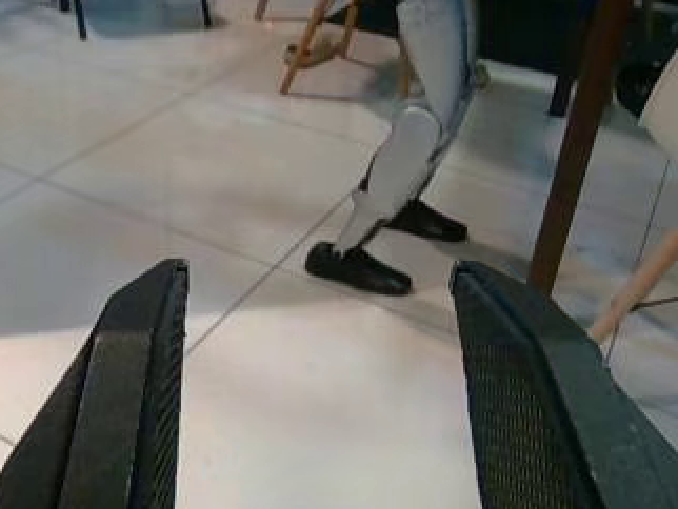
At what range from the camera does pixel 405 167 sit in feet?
4.28

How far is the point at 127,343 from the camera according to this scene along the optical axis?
3.39 inches

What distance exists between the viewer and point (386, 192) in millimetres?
1332

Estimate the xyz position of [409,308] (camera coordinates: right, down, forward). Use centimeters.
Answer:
(10.9, 8.4, 140.3)

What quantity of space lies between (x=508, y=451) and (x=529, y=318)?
0.01 meters

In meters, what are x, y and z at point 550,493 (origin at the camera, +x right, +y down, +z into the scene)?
(0.019, 0.022, 0.083)

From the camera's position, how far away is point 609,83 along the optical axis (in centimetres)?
113.7

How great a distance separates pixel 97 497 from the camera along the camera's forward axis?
70mm

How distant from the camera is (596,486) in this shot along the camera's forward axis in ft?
0.25

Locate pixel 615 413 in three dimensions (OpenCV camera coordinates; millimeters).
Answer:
(25, 14, 82)

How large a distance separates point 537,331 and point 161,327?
38 mm

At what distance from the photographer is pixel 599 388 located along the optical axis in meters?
0.08

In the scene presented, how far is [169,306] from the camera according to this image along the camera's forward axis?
0.10 meters

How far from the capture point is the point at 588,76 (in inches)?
45.09
